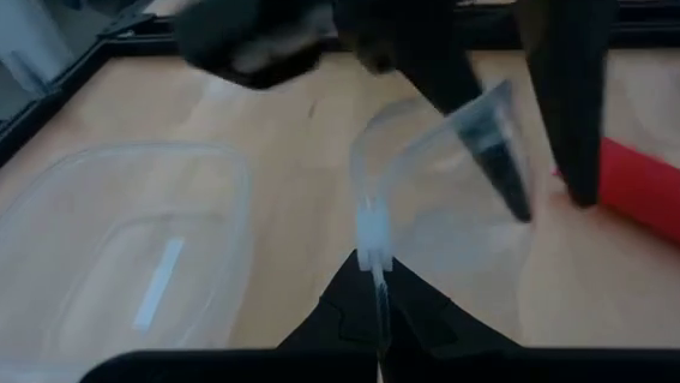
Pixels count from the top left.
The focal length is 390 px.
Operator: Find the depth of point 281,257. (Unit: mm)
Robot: It's about 280 mm away.
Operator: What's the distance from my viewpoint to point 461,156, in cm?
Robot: About 32.8 cm.
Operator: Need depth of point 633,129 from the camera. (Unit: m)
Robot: Estimated at 0.333 m.
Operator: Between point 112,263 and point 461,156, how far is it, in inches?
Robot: Just about 11.4 in.
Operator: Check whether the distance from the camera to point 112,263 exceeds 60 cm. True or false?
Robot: False.
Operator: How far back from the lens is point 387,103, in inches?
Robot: It's roughly 15.3 in from the lens.
